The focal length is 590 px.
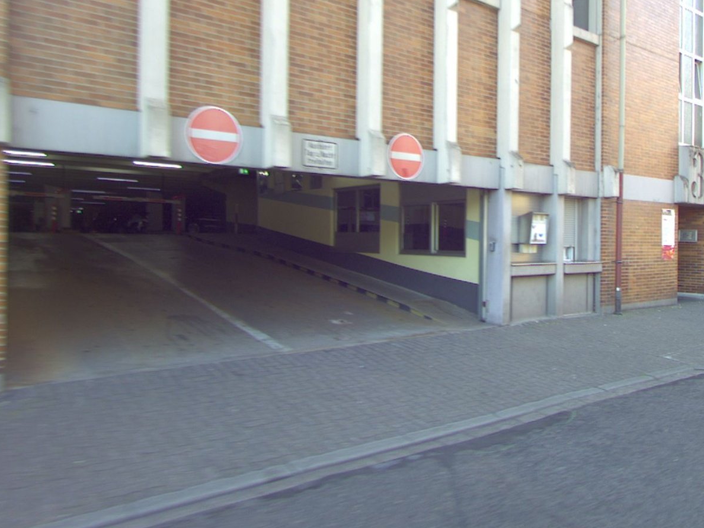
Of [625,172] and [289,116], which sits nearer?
[289,116]

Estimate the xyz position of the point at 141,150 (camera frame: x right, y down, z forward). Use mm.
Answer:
(-2080, -1102, 6111)

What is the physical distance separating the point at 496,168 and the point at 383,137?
2.08 metres

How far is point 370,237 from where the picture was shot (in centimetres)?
1252

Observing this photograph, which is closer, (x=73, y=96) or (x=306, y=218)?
(x=73, y=96)

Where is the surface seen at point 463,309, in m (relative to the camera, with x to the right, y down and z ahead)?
(1.90, 0.74, 9.86)

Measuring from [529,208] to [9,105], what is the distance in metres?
7.32

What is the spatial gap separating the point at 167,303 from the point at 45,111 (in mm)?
4041

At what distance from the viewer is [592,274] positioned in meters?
10.4

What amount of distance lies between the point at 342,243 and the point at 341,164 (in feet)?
20.6

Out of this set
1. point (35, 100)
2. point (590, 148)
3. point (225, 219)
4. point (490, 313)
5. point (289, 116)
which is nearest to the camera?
point (35, 100)

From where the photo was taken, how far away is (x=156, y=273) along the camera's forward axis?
1152cm

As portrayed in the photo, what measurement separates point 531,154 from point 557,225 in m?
1.24

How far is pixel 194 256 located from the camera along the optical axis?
44.9 ft

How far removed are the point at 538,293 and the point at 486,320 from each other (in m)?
1.14

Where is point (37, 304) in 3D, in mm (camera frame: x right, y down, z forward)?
(-4362, 528, 8811)

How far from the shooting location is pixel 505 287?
8.96 m

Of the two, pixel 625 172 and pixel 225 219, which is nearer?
pixel 625 172

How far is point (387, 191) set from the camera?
11.9m

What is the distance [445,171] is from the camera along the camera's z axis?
8124 mm

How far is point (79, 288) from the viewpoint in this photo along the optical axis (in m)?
9.93

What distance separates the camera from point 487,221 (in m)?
9.22

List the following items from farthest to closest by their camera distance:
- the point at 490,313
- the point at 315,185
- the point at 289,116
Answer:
the point at 315,185 > the point at 490,313 > the point at 289,116
